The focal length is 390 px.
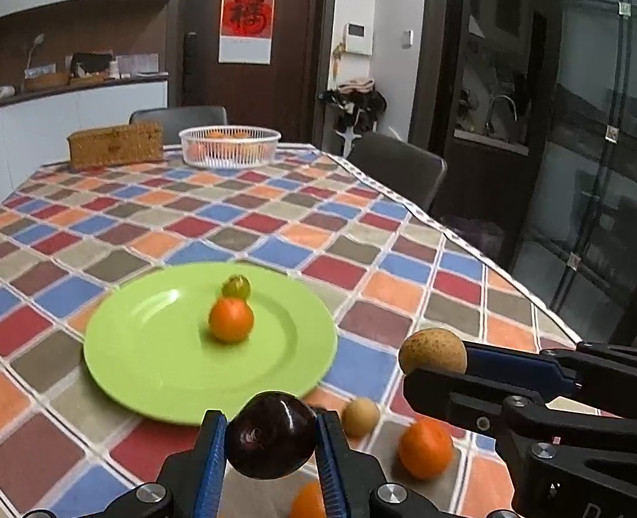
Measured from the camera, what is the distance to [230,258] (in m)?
0.47

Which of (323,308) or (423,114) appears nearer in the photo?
(323,308)

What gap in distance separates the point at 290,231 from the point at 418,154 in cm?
43.1

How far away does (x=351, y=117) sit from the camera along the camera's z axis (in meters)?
2.18

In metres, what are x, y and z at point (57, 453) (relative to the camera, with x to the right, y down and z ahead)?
(-0.178, 0.128, 0.192)

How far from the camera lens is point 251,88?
2.33 meters

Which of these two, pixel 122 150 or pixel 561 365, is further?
pixel 122 150

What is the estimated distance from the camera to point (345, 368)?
1.048ft

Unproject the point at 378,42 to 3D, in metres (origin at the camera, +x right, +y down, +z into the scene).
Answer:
(0.419, -1.405, 2.179)

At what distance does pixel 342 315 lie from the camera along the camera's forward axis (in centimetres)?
39.2

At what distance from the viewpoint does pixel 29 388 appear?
236 millimetres

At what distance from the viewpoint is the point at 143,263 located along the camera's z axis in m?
0.44

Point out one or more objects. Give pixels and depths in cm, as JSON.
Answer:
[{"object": "small tan fruit", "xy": [361, 417], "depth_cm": 24.6}, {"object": "green plate", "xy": [150, 348], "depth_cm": 29.9}, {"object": "checkered tablecloth", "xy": [124, 211], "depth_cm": 59.4}, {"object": "white basket", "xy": [230, 145], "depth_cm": 84.3}, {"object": "wicker box", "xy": [115, 145], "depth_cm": 86.6}, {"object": "small green-orange citrus", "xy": [235, 287], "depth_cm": 36.7}]

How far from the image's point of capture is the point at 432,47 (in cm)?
177.2

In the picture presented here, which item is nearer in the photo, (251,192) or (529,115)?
(251,192)

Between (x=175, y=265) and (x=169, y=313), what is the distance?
112 mm

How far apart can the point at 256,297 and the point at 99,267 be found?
0.698 ft

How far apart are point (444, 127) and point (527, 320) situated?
178.4cm
